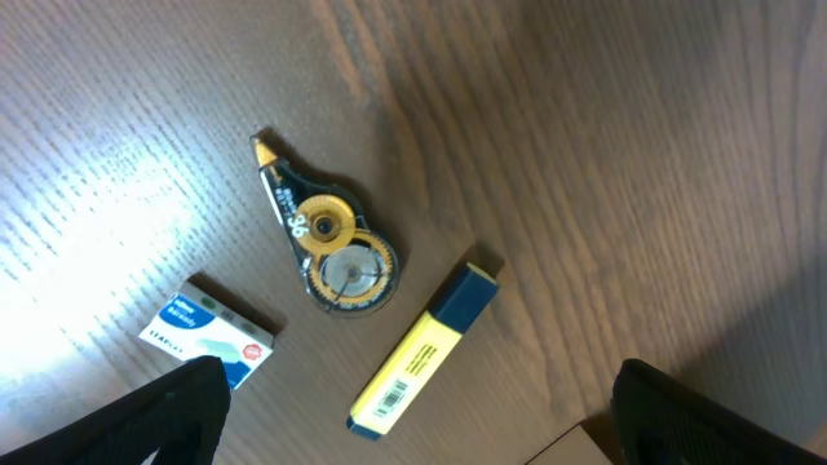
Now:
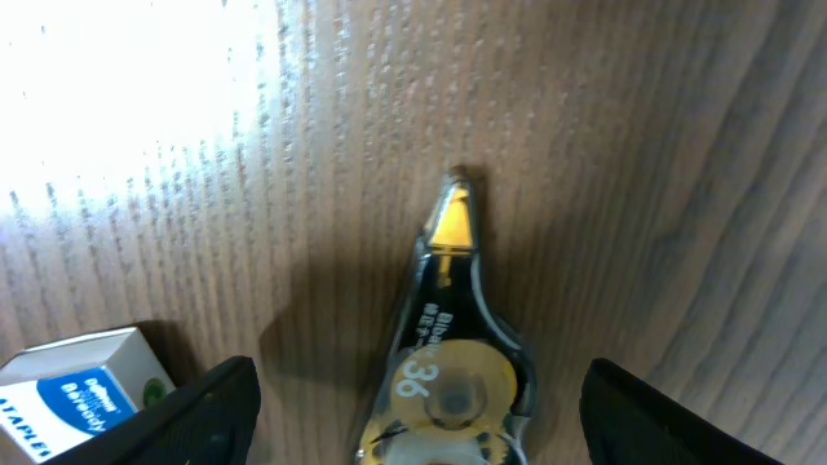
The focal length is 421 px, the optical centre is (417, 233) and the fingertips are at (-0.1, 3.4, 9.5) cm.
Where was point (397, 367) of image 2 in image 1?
[286, 224]
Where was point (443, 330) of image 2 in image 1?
[291, 197]
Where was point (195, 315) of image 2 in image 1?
[206, 263]
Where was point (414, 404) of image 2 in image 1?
[307, 238]
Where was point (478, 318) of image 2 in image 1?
[302, 184]
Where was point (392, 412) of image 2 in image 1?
[300, 247]
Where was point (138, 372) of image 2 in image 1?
[196, 295]
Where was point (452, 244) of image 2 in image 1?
[269, 161]
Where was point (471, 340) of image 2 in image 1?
[306, 195]
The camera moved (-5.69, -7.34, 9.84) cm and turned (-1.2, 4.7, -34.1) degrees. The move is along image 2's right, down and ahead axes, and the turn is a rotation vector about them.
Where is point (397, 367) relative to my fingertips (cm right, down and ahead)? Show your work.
In image 1: (286, 224)
Lens distortion: small
Without the rotation = (286, 224) rotated by (1.2, -4.7, 34.1) degrees = (280, 131)
Parallax in y = 131 - 367 = -236 px
Pixels from centre = 131 - 233 = -102 px
Depth = (focal length × move down - pixels from centre × move ahead) / parallax = (421 × (-7.34) - (-102) × 9.84) / (-236) = (-3090.14 - (-1003.68)) / (-236) = -2086.46 / (-236) = 8.8 cm
Right of the camera = (x - centre x) × depth / focal length = (397 - 417) × 8.8 / 421 = -0.4 cm
Down from the camera = (y - centre y) × depth / focal length = (367 - 233) × 8.8 / 421 = 2.8 cm
Offset = (right, down, depth) - fingertips = (-0.4, 2.8, 8.8) - (-0.1, 3.4, 9.5) = (-0.3, -0.6, -0.7) cm
Between the fingers? yes
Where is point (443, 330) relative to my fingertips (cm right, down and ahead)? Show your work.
In image 1: (291, 197)
Lens distortion: small
Without the rotation = (291, 197) rotated by (1.2, -4.7, 34.1) degrees = (300, 111)
Parallax in y = 111 - 330 = -219 px
Pixels from centre = 111 - 233 = -122 px
Depth = (focal length × move down - pixels from centre × move ahead) / parallax = (421 × (-7.34) - (-122) × 9.84) / (-219) = (-3090.14 - (-1200.48)) / (-219) = -1889.66 / (-219) = 8.6 cm
Right of the camera = (x - centre x) × depth / focal length = (443 - 417) × 8.6 / 421 = 0.5 cm
Down from the camera = (y - centre y) × depth / focal length = (330 - 233) × 8.6 / 421 = 2.0 cm
Offset = (right, down, depth) - fingertips = (0.5, 2.0, 8.6) - (-0.1, 3.4, 9.5) = (0.6, -1.4, -0.9) cm
Between the fingers? maybe
